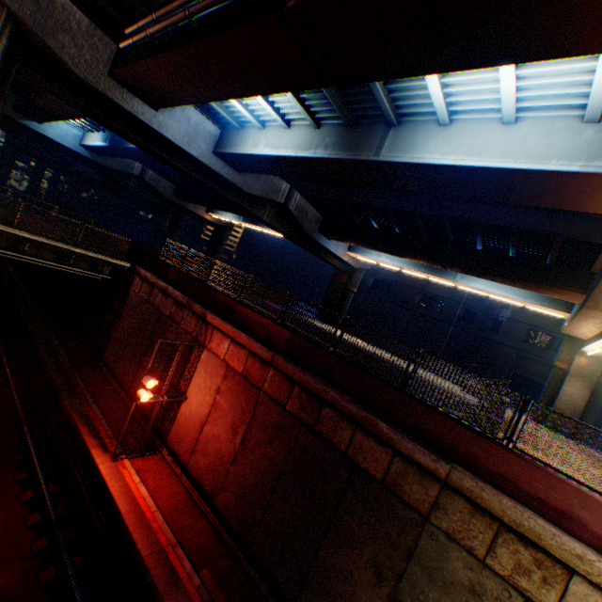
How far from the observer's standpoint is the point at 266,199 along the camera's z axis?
2155 cm

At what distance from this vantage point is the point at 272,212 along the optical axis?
23.3m

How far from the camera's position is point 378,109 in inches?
412

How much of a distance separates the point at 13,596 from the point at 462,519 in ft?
36.7

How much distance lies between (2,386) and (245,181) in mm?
16624

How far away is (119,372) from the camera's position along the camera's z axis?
54.9ft

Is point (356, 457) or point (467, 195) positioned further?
point (467, 195)

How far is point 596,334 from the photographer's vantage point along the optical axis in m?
17.6

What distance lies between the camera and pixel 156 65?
10.4 metres

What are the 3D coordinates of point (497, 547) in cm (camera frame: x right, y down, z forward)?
(411, 517, 630)

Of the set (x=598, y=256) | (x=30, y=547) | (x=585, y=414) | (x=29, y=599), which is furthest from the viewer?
(x=585, y=414)

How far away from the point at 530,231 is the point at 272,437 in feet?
48.5

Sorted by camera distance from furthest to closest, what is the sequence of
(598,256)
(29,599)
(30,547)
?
(598,256)
(30,547)
(29,599)

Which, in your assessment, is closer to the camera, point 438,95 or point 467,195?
point 438,95

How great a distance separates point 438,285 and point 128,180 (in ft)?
139

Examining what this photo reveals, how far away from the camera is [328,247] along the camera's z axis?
27.7m

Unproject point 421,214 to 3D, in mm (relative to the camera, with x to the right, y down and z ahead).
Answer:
(7015, -4995, 17469)

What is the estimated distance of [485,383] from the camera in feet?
23.7

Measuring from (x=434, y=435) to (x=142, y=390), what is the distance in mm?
10062

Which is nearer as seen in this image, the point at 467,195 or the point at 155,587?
the point at 155,587

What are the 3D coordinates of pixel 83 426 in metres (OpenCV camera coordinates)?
(-9.01, 5.20, 12.46)

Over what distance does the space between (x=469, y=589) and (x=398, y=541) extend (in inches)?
61.8

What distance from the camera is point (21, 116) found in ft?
94.4
